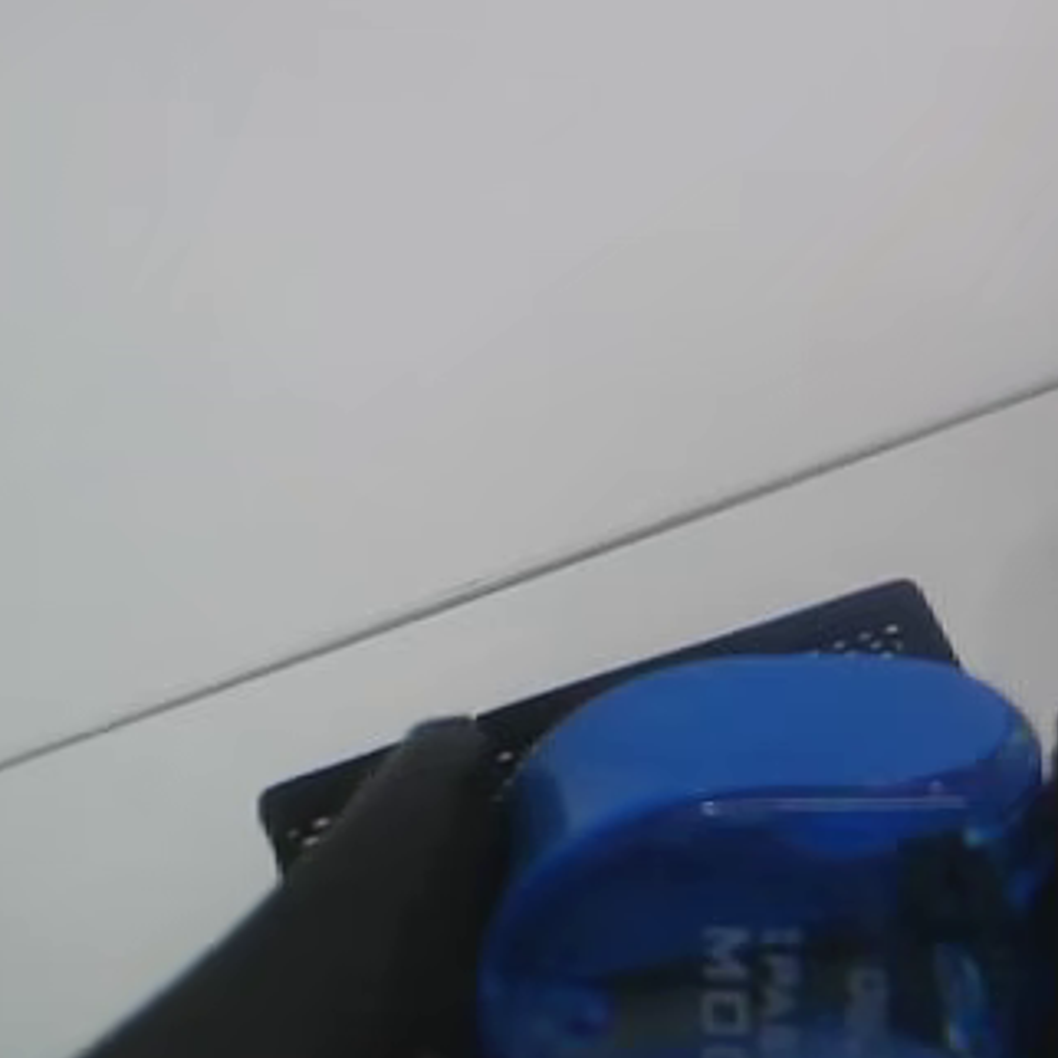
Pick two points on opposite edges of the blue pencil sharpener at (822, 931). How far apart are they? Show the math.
Real span ~ 3.3 cm
Edges: (496, 903), (1026, 949)
Apparent span = sqrt((1026 - 496)**2 + (949 - 903)**2) = 532 px
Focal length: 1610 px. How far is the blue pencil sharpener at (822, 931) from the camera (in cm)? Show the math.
Distance = focal length * real span / apparent span = 1610 * 3.3 / 532 = 10.0 cm
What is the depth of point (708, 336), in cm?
34.4
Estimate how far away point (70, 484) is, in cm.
30.9
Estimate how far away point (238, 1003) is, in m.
0.08
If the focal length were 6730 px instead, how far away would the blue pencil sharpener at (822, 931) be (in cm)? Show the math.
Distance = focal length * real span / apparent span = 6730 * 3.3 / 532 = 41.7 cm
